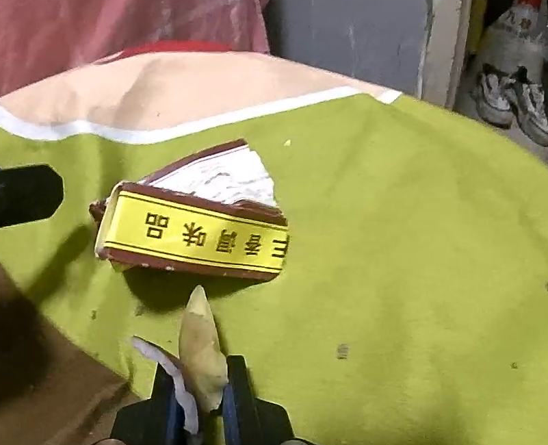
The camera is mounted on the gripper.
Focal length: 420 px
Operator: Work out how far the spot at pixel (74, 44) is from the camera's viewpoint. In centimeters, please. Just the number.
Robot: 27.1
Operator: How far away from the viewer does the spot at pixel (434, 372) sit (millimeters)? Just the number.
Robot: 113
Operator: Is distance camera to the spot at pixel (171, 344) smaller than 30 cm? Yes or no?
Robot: Yes.
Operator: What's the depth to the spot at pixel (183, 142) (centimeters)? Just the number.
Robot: 18.1
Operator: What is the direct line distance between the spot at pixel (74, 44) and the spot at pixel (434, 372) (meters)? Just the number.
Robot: 0.307
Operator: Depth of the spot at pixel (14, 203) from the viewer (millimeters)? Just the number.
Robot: 112
